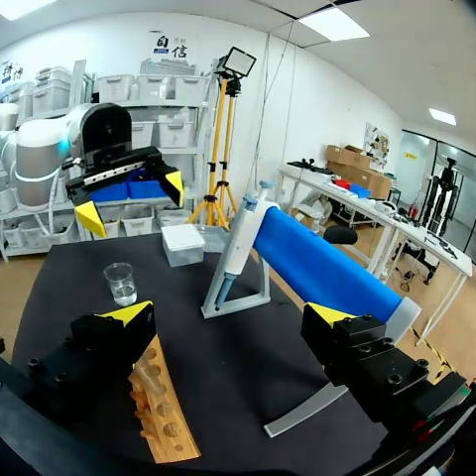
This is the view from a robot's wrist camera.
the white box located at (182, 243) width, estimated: 114 millimetres
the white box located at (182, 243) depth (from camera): 571 millimetres
